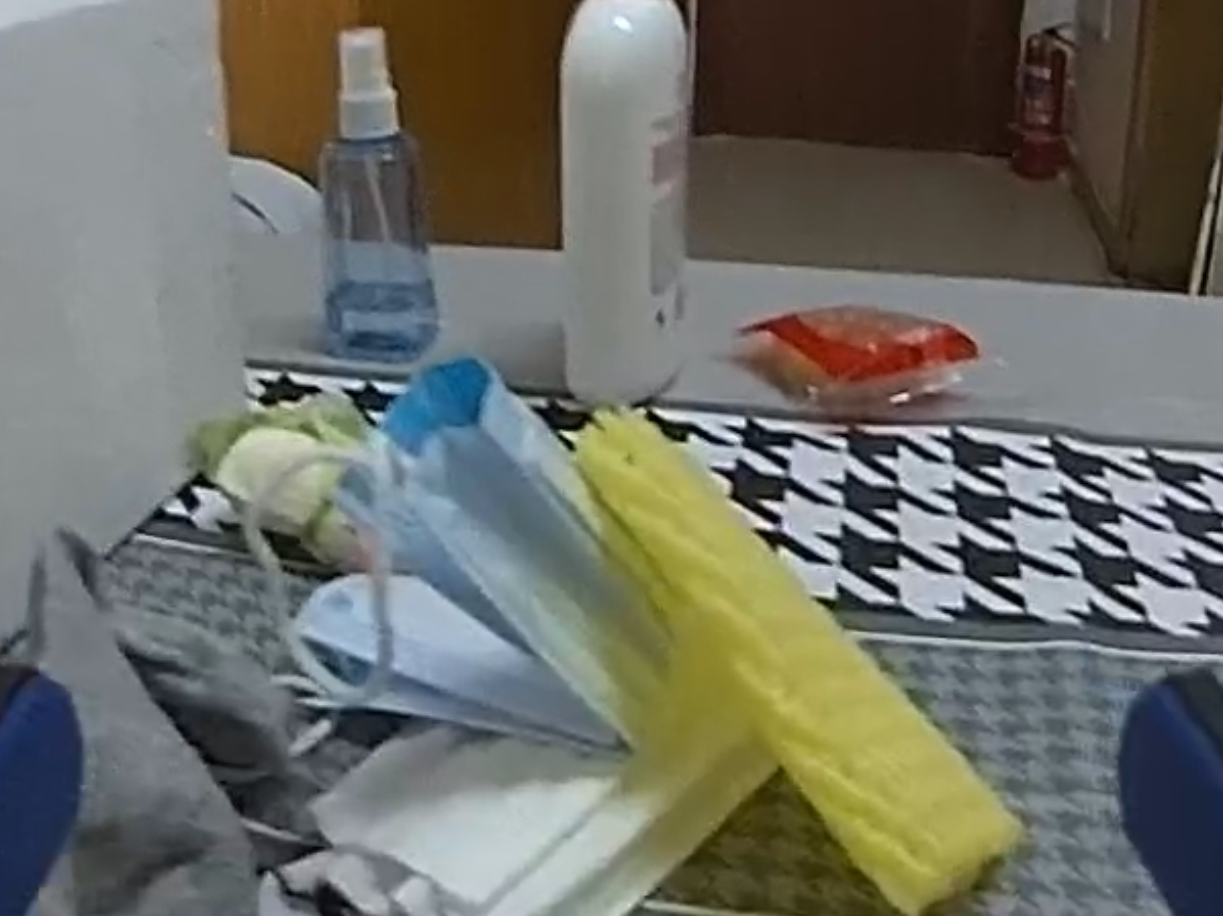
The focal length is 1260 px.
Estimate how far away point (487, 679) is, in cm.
26.5
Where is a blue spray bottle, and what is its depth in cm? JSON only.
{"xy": [377, 215], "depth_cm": 48.0}
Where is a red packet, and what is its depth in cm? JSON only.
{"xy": [857, 350], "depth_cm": 44.5}
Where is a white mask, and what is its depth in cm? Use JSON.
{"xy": [512, 857], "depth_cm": 22.1}
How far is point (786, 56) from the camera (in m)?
3.911
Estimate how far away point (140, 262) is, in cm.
35.8
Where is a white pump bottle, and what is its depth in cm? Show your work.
Pixel: (620, 172)
Edges: (558, 119), (689, 115)
Size in the image = √((689 − 558)² + (119 − 115)²) = 131 px
Actual size ≈ 4.5 cm
Depth = focal length × actual size / size in the image = 1260 × 4.5 / 131 = 43.3 cm
